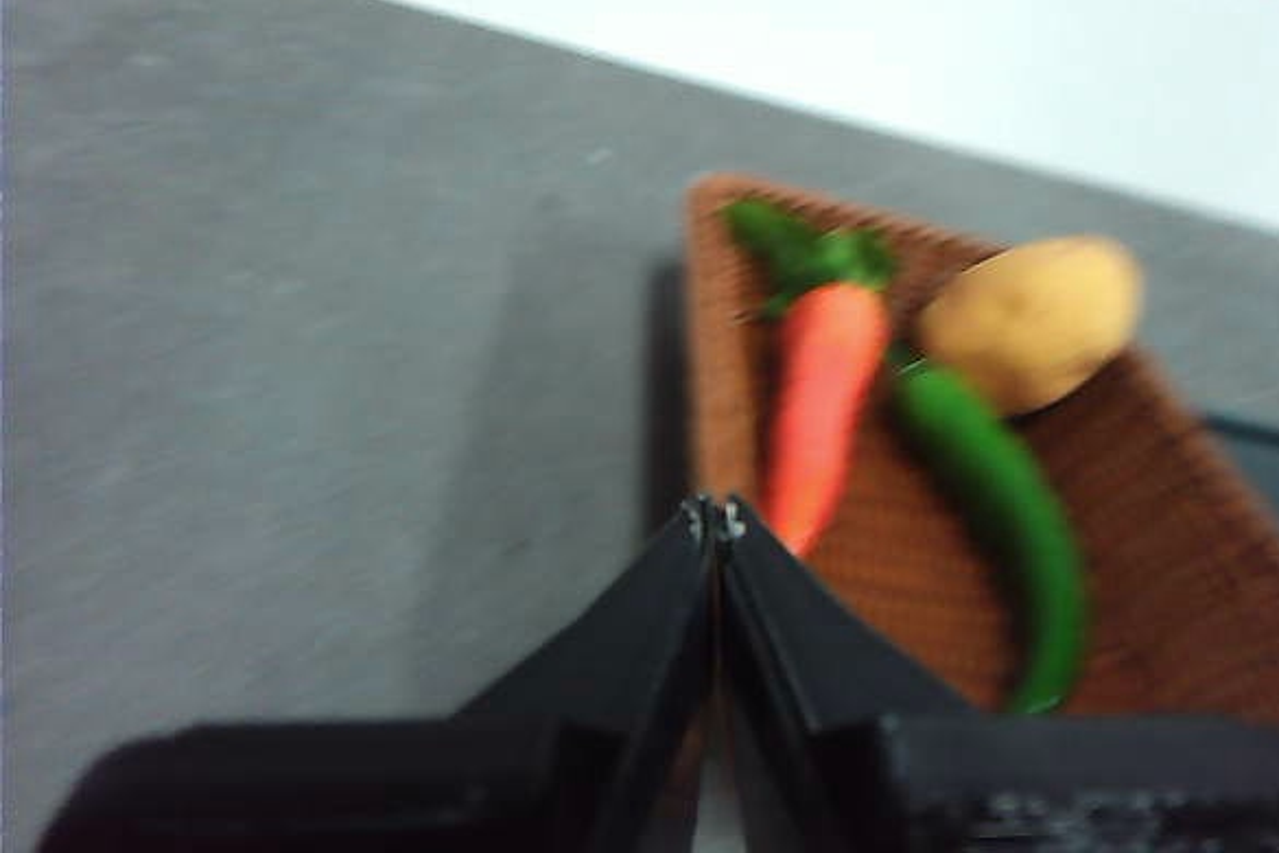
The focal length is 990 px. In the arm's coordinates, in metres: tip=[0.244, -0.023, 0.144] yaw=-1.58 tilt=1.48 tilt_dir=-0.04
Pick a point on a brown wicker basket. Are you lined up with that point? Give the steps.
Brown wicker basket: at (1225, 569)
Where the gripper would land, going straight down: below the image
Error right in the image ≈ 0.196 m
Error up in the image ≈ 0.160 m
Image right, in the arm's axes = (cos(yaw), sin(yaw)) = (cos(-1.58), sin(-1.58)) = (-0.009, -1.000)
Image up, in the arm's axes = (-sin(yaw), cos(yaw)) = (1.000, -0.009)
Move = error right * image right + error up * image up = 0.196 * (-0.009, -1.000) + 0.160 * (1.000, -0.009) = (0.158, -0.197) m
New position = tip + move = (0.244, -0.023) + (0.158, -0.197) = (0.402, -0.220) m
Distance to move = sqrt(0.158^2 + (-0.197)^2) = 0.253 m
Lined up (within 0.02 m)? 0.253 >= 0.02, so no
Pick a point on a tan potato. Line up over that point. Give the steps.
Tan potato: at (1033, 318)
Where the gripper would land, going straight down: below the image
Error right in the image ≈ 0.145 m
Error up in the image ≈ 0.258 m
Image right, in the arm's axes = (cos(yaw), sin(yaw)) = (cos(-1.58), sin(-1.58)) = (-0.009, -1.000)
Image up, in the arm's axes = (-sin(yaw), cos(yaw)) = (1.000, -0.009)
Move = error right * image right + error up * image up = 0.145 * (-0.009, -1.000) + 0.258 * (1.000, -0.009) = (0.257, -0.147) m
New position = tip + move = (0.244, -0.023) + (0.257, -0.147) = (0.501, -0.170) m
Distance to move = sqrt(0.257^2 + (-0.147)^2) = 0.296 m
Lined up already (within 0.02 m)? 0.296 >= 0.02, so no
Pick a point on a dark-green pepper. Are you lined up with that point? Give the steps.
Dark-green pepper: at (1006, 517)
Where the gripper would land, going straight down: below the image
Error right in the image ≈ 0.132 m
Error up in the image ≈ 0.181 m
Image right, in the arm's axes = (cos(yaw), sin(yaw)) = (cos(-1.58), sin(-1.58)) = (-0.009, -1.000)
Image up, in the arm's axes = (-sin(yaw), cos(yaw)) = (1.000, -0.009)
Move = error right * image right + error up * image up = 0.132 * (-0.009, -1.000) + 0.181 * (1.000, -0.009) = (0.180, -0.134) m
New position = tip + move = (0.244, -0.023) + (0.180, -0.134) = (0.424, -0.157) m
Distance to move = sqrt(0.180^2 + (-0.134)^2) = 0.224 m
Lined up (within 0.02 m)? 0.224 >= 0.02, so no
